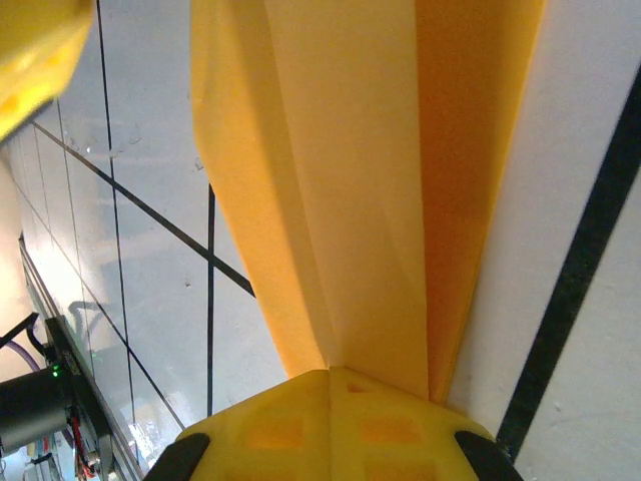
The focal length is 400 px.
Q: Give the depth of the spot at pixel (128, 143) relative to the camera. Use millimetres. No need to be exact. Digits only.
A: 171
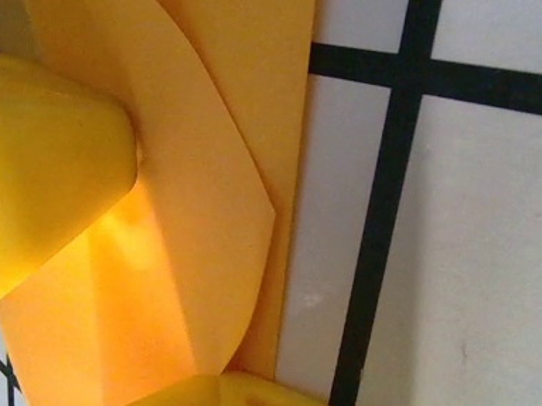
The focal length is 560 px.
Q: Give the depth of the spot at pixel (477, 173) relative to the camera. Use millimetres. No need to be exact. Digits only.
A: 64
